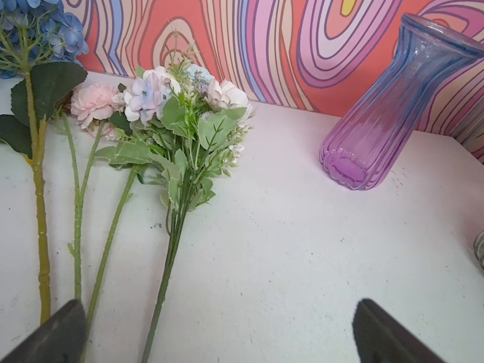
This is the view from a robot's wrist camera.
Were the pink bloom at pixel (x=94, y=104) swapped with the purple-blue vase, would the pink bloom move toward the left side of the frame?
no

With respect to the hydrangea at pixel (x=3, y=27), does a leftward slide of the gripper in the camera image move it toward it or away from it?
toward it

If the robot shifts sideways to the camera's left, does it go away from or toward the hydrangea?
toward

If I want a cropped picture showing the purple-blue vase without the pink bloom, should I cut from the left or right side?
left

